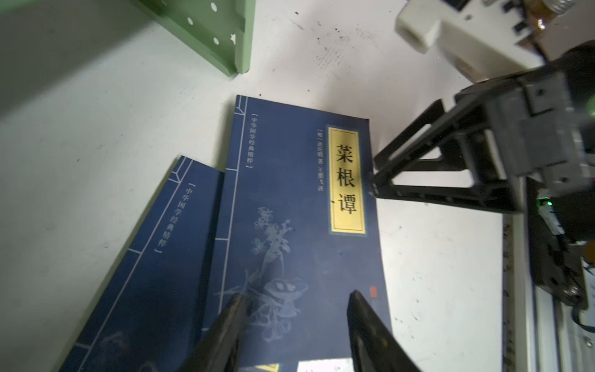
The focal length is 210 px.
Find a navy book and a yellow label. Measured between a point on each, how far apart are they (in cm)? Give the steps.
Navy book: pixel (141, 331), depth: about 12.2 cm
Yellow label: pixel (348, 221), depth: about 17.5 cm
Difference in the image plane: about 14.3 cm
Depth difference = 17.5 - 12.2 = 5.3 cm
Distance = sqrt(difference in the image plane^2 + depth difference^2) = sqrt(14.3^2 + 5.3^2) = 15.3 cm
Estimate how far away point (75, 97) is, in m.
0.163
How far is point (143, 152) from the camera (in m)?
0.164
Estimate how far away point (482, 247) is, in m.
0.234
